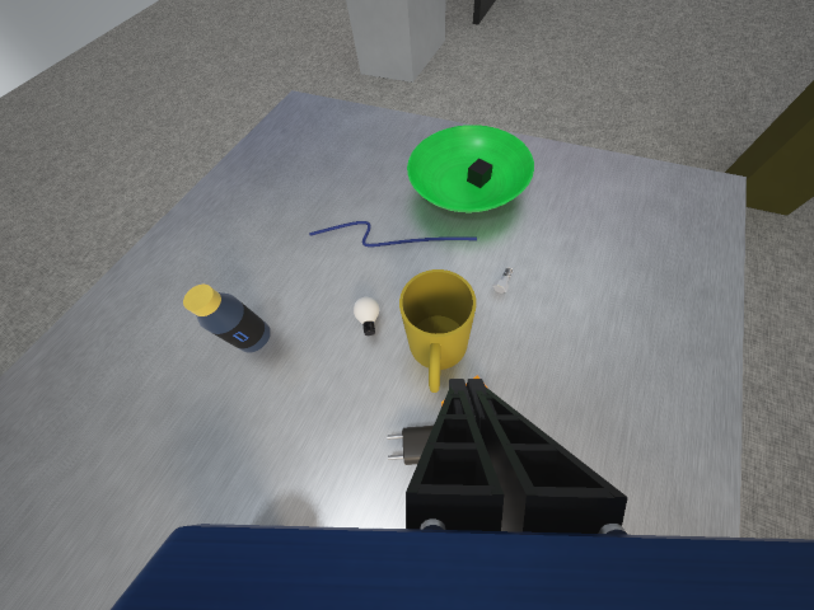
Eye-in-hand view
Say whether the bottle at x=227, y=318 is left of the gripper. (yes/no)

Yes

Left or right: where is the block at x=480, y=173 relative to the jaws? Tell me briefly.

Looks like right.

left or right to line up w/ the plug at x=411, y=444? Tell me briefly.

Left, as far as I can tell.

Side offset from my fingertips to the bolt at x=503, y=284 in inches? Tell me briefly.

I'd say 3.3 in right.

